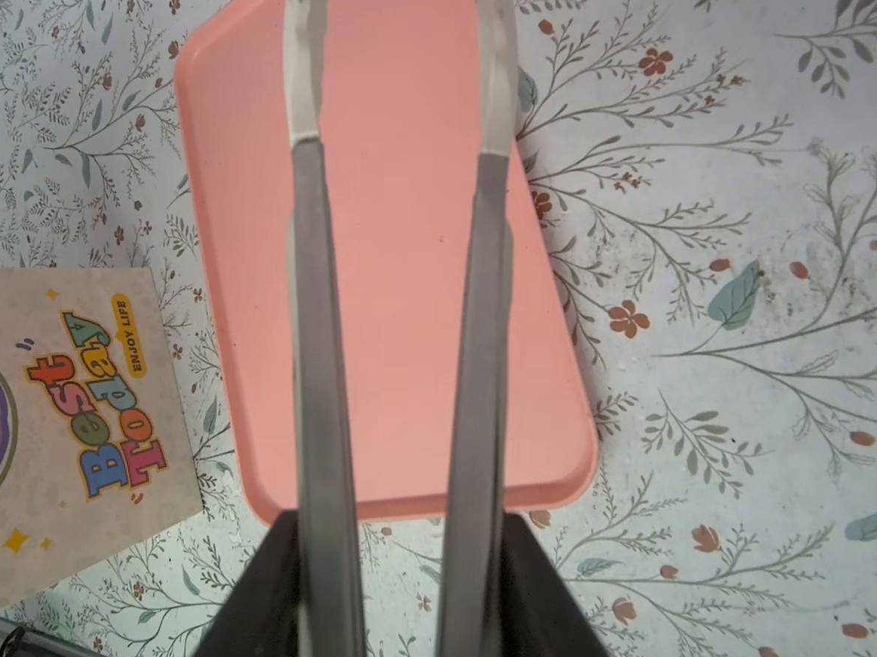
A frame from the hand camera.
Quick one: lateral offset from the jaws to the pink tray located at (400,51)? Tell me briefly.
0.2 centimetres right, roughly.
How much further along its pointing direction must the tool tip go to reach the level of the pink tray? Tell me briefly.
Roughly 29.1 centimetres.
What is the vertical displacement of the pink tray from the gripper axis in the tool frame? Tell me briefly.
Just 5.3 centimetres up.
